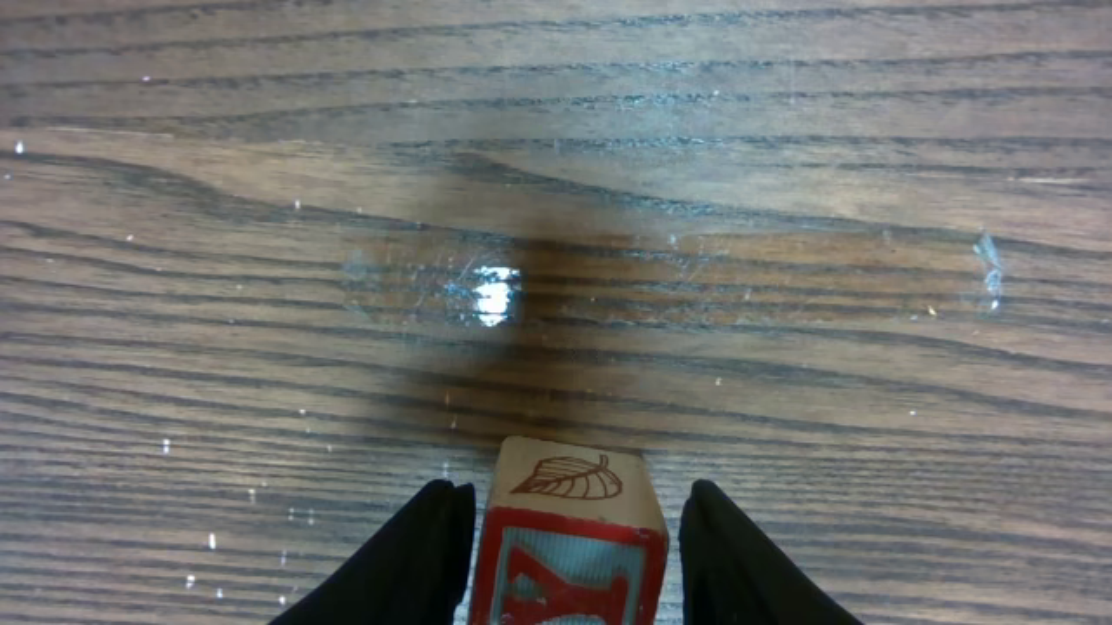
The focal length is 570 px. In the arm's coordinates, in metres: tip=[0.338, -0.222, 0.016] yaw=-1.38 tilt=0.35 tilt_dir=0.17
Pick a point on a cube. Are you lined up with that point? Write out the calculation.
Cube: at (574, 544)
Going straight down, the gripper lands at: (552, 513)
Error right in the picture ≈ 0.003 m
Error up in the picture ≈ 0.000 m
Picture right, in the arm's axes = (cos(yaw), sin(yaw)) = (cos(-1.38), sin(-1.38)) = (0.190, -0.982)
Picture up, in the arm's axes = (-sin(yaw), cos(yaw)) = (0.982, 0.190)
Move = error right × picture right + error up × picture up = 0.003 × (0.190, -0.982) + 0.000 × (0.982, 0.190) = (0.001, -0.003) m
New position = tip + move = (0.338, -0.222) + (0.001, -0.003) = (0.339, -0.225) m
Length of the move = √(0.001² + (-0.003)²) = 0.003 m
Lined up (within 0.02 m)? 0.003 < 0.02, so yes
